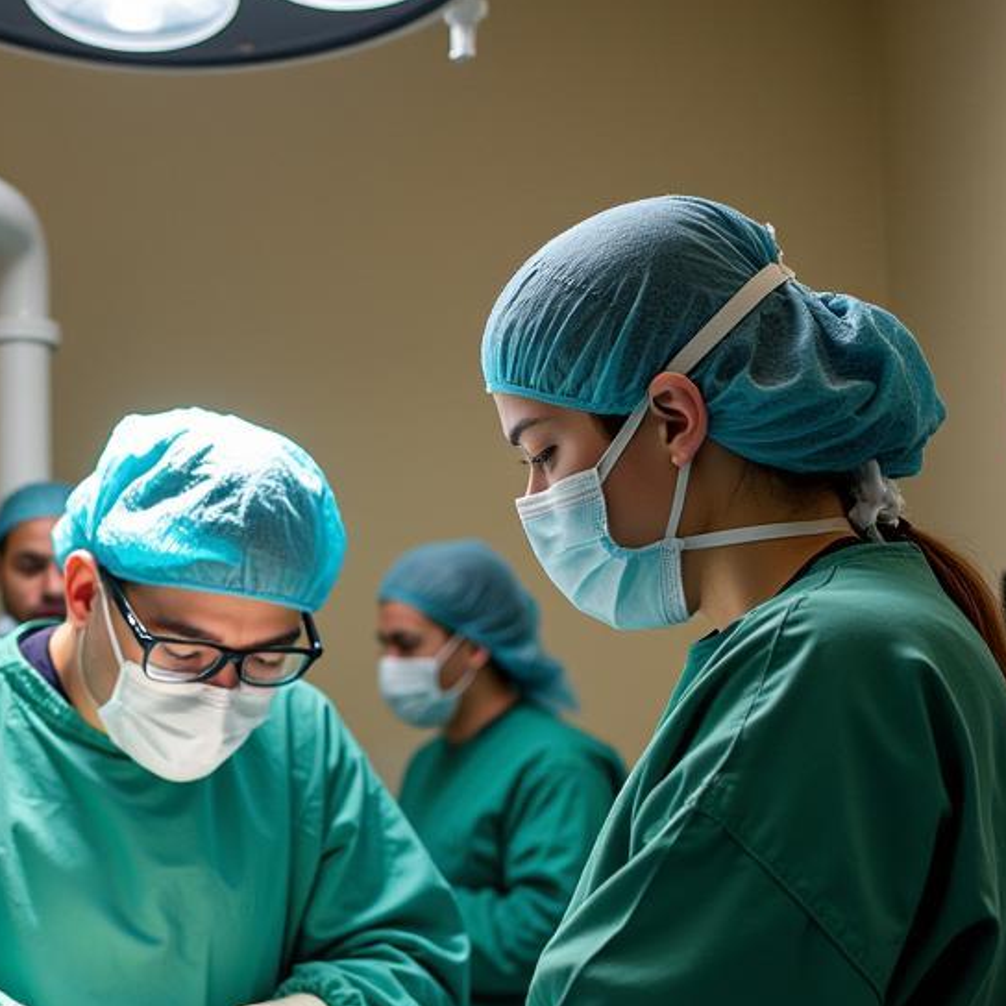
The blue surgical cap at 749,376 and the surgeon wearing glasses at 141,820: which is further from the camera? surgeon wearing glasses
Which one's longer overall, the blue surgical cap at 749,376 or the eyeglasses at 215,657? blue surgical cap
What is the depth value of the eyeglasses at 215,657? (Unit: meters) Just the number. 2.18
